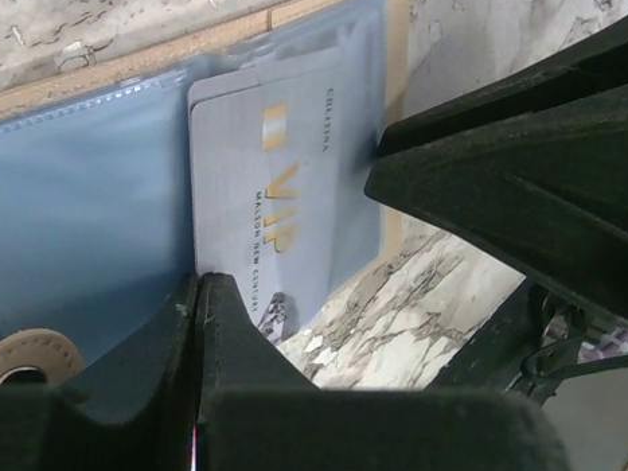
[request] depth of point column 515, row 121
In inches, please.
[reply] 6.1 inches.
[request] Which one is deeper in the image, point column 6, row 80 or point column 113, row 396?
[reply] Point column 6, row 80.
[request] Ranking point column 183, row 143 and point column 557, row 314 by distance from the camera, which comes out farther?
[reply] Point column 557, row 314.
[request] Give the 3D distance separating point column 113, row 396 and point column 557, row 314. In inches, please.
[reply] 13.1 inches.
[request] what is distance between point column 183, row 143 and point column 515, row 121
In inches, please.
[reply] 3.3 inches.
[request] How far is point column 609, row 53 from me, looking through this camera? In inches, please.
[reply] 6.3 inches.
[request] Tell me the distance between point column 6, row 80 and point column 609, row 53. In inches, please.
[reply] 5.8 inches.
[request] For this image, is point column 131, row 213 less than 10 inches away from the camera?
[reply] Yep.
